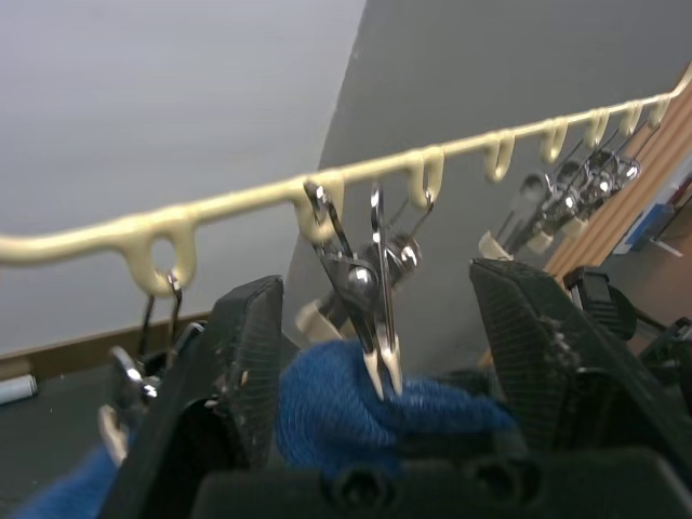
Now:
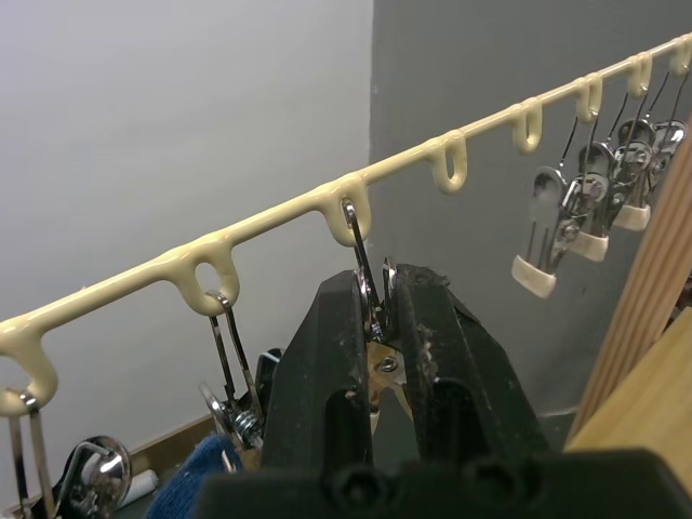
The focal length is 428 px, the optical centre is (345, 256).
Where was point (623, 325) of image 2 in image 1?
hidden
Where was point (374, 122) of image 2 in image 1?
[347, 83]
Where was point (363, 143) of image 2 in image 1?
[331, 100]
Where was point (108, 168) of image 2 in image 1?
[57, 41]
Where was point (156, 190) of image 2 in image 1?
[106, 83]
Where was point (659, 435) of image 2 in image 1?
hidden
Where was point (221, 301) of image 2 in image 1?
moved
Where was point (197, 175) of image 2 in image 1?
[155, 81]
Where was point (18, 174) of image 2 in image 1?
out of view
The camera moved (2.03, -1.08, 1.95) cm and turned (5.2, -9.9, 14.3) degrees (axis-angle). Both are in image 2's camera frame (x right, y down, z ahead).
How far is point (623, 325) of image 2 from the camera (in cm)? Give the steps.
Same point in image 1: hidden, so can't triangulate
Depth by eye ≈ 44.0 cm
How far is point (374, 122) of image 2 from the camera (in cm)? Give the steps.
Same point in image 1: (347, 83)
Lens distortion: small
Without the rotation = (347, 83) rotated by (-5.2, 9.9, -14.3) degrees = (382, 121)
Parallax in x = 382 - 374 = 8 px, too small to triangulate
Depth by eye ≈ 95.6 cm
